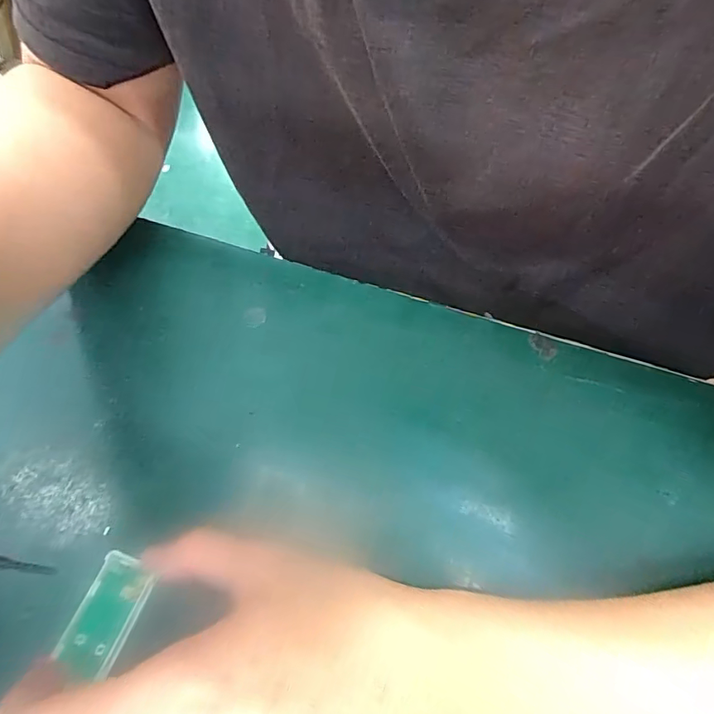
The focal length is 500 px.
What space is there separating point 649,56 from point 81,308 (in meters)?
0.289

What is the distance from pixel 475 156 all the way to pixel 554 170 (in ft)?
0.116

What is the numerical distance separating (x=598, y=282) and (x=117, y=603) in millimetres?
269

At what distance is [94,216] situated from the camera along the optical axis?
0.252 m

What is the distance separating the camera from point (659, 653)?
0.502ft

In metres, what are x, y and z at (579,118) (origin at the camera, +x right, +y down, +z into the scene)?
(0.082, -0.087, 0.182)

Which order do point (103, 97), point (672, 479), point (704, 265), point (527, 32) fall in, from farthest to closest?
point (103, 97), point (672, 479), point (704, 265), point (527, 32)

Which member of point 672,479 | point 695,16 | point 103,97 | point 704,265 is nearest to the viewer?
point 695,16

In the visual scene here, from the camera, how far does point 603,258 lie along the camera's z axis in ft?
0.779

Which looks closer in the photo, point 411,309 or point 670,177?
point 670,177

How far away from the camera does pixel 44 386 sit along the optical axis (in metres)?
0.268

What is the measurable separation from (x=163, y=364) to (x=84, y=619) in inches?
4.86

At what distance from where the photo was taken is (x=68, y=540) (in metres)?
0.230

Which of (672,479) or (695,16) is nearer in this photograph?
(695,16)

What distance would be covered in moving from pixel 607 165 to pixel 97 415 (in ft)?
0.865

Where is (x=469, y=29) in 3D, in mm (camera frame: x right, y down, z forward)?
(41, -119, 181)

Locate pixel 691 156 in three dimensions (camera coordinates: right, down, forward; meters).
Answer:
(0.119, -0.071, 0.177)

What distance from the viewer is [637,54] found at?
0.519ft

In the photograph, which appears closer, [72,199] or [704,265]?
[704,265]

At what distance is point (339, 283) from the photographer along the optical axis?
0.286m

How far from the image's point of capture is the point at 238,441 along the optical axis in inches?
9.68

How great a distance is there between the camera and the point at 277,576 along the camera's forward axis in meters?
0.176

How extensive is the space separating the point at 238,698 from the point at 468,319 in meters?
0.199
